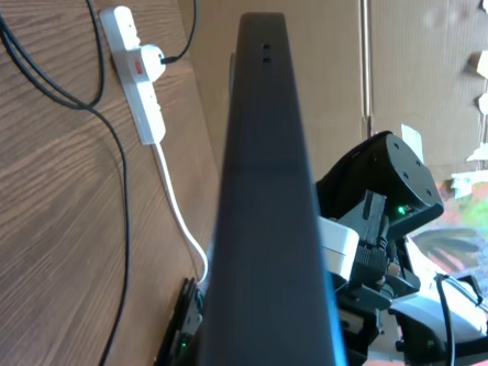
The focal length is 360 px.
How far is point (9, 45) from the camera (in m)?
0.326
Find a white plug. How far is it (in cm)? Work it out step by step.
Position in the image: (136, 58)
Edges: (121, 6), (164, 136)
Size in the image = √((164 − 121)² + (136 − 6)²) = 137 px
Real size ≈ 20.5 cm
Depth = focal length × real size / size in the image = 360 × 20.5 / 137 = 53.9 cm
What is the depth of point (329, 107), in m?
0.944
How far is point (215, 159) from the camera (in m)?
1.021
